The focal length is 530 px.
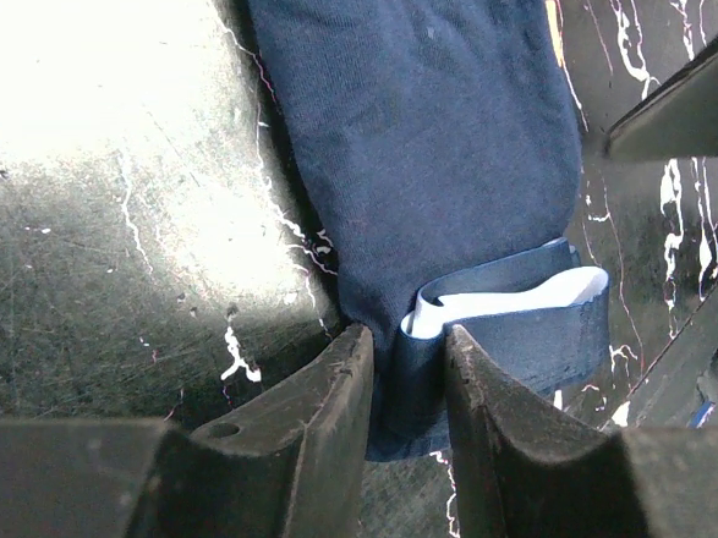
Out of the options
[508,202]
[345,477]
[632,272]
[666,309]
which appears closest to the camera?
[345,477]

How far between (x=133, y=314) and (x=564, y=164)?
5.26 inches

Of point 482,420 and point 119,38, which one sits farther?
point 119,38

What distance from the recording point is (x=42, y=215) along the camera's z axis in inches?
4.26

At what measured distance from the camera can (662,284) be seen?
254mm

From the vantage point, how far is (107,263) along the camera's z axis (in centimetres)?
11.5

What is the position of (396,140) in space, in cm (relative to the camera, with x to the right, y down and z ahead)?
(1.0, -3.4, 13.8)

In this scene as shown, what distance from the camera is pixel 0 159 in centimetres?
10.4

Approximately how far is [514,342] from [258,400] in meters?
0.085

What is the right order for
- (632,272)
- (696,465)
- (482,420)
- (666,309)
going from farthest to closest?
(666,309) → (632,272) → (482,420) → (696,465)

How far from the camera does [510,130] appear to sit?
159mm

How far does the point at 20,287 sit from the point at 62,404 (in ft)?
0.082

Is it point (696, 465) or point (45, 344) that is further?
point (45, 344)

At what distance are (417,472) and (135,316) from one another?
101 mm

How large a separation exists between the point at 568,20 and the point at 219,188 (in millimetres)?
149

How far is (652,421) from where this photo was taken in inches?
10.49

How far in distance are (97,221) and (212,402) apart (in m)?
0.049

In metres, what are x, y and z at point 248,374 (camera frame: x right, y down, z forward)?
(-0.027, 0.026, 0.135)

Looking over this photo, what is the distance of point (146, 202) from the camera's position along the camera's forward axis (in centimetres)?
11.8

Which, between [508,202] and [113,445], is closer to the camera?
[113,445]

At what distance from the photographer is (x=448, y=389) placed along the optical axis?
0.413ft

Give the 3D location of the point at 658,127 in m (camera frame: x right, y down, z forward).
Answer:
(0.111, -0.052, 0.184)

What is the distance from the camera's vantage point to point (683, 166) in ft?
0.835
